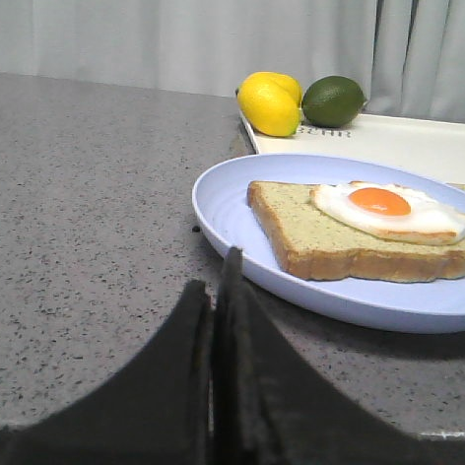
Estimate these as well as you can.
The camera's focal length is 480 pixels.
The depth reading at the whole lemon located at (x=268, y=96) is 22 inches.
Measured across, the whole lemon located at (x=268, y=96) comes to 3 inches.
